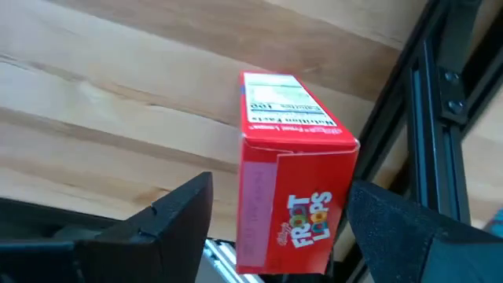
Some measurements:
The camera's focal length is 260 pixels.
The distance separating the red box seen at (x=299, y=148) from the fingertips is 23 millimetres.
